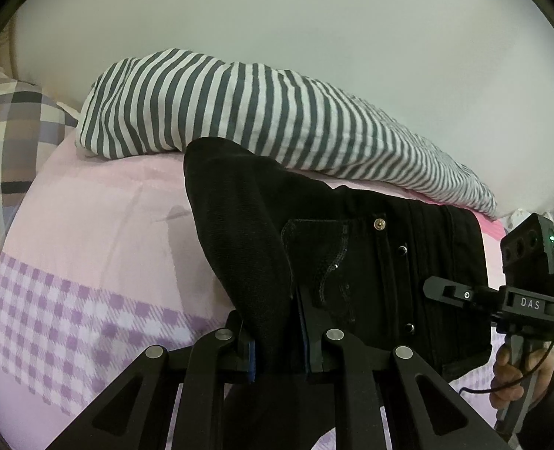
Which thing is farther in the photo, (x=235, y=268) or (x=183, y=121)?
(x=183, y=121)

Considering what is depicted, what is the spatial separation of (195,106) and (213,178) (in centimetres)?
14.0

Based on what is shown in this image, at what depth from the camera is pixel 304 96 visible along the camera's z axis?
0.811 ft

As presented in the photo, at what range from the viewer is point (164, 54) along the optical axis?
0.680 feet

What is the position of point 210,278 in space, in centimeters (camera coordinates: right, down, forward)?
(-6.1, 4.9, 19.9)

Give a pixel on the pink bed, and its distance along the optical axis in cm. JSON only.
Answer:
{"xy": [103, 217], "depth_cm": 19.0}

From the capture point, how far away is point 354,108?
0.272m

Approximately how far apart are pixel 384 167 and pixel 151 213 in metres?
0.311

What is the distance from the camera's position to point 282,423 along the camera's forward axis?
0.080m

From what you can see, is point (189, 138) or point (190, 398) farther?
point (189, 138)

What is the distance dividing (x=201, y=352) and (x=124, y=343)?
5.56 inches

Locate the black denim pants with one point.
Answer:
[406, 276]

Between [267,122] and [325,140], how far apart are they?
0.239ft

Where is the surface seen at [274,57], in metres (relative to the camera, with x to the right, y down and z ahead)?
(-0.005, -0.299, 0.327)

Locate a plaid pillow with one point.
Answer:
(7,128)

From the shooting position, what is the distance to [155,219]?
0.210m

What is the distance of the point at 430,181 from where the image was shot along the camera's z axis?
1.081ft

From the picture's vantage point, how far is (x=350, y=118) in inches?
10.13

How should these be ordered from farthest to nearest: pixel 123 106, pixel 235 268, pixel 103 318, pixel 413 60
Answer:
pixel 413 60, pixel 123 106, pixel 103 318, pixel 235 268

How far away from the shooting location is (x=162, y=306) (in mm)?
171
